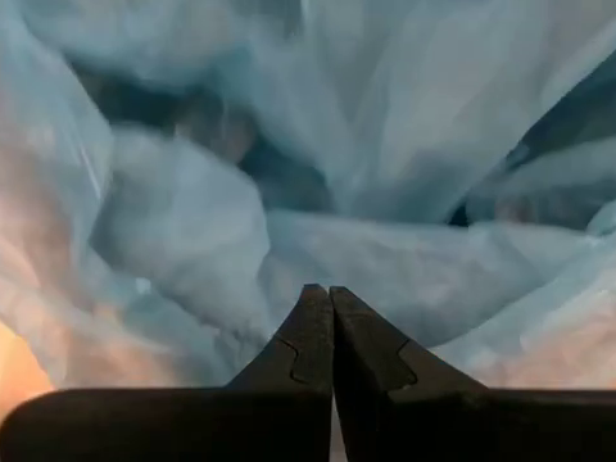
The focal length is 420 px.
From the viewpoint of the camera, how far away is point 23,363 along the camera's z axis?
33.4 cm

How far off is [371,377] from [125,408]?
4.3 centimetres

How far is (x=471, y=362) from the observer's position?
0.107m

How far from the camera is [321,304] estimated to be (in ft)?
0.302

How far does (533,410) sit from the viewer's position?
0.036 meters

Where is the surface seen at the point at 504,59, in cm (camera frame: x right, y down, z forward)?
(5.6, -4.9, 11.9)

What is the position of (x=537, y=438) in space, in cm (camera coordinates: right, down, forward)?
(2.0, 1.8, 3.7)

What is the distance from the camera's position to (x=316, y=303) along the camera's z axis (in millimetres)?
93

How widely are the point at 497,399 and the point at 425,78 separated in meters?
0.105

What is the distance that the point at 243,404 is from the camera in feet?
0.113

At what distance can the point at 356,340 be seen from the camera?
0.077 meters

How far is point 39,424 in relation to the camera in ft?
0.113

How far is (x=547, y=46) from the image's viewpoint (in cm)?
11.9

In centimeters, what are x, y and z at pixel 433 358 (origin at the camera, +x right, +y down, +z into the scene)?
(2.0, 2.1, 6.8)

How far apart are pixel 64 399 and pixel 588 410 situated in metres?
0.045

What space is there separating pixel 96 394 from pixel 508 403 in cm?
3.5
